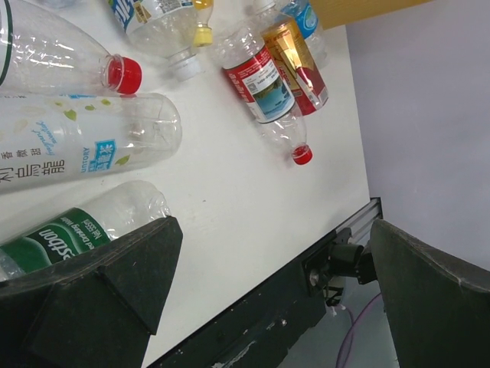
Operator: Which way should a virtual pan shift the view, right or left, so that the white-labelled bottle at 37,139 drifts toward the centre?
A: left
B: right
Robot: A: left
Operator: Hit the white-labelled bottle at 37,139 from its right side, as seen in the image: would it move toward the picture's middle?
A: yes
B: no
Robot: B: no
